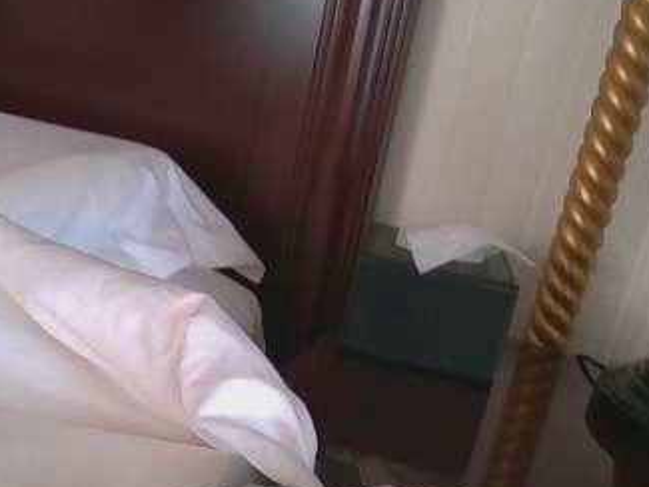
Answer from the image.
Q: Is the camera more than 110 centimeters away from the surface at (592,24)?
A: No
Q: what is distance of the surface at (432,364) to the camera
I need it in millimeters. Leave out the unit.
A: 567
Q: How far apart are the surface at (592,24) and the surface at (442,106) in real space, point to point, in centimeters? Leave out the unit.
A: 13.9
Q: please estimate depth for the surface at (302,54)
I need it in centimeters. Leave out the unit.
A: 69.0
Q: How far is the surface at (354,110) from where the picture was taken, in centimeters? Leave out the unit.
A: 67.9
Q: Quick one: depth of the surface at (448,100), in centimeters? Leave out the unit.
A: 72.9
